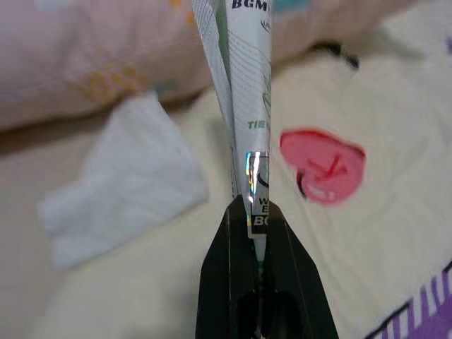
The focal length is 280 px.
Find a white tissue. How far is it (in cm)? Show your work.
Location: (140, 179)
Opposite edges: (40, 214), (185, 142)
Apparent span = sqrt((185 - 40)^2 + (214 - 142)^2) = 162 px
Actual span: about 9.3 cm
Depth = focal length * actual span / apparent span = 280 * 9.3 / 162 = 16.1 cm
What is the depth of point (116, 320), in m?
0.148
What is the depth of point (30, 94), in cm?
20.4
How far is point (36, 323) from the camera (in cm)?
15.3
